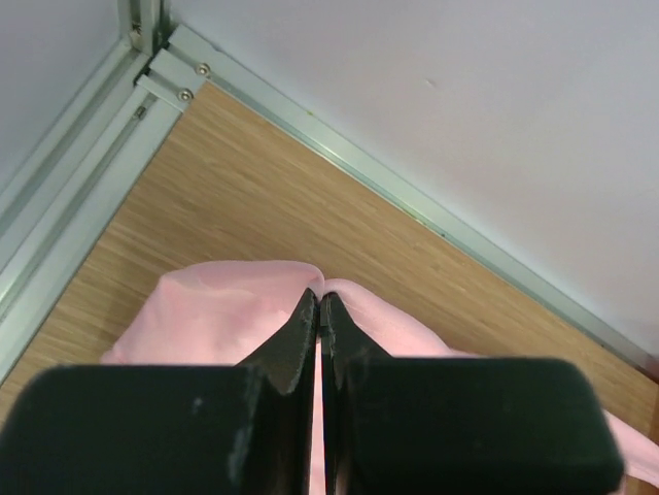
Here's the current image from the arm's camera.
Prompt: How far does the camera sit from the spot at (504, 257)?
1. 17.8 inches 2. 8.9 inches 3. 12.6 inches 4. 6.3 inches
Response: 1

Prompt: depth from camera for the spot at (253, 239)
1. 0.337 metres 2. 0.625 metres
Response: 1

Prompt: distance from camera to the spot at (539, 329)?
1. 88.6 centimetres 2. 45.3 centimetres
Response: 2

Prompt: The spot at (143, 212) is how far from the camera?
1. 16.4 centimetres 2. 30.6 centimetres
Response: 2

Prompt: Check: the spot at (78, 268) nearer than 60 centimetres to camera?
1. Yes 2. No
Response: 1

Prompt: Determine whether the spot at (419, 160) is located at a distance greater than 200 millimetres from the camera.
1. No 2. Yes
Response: 2

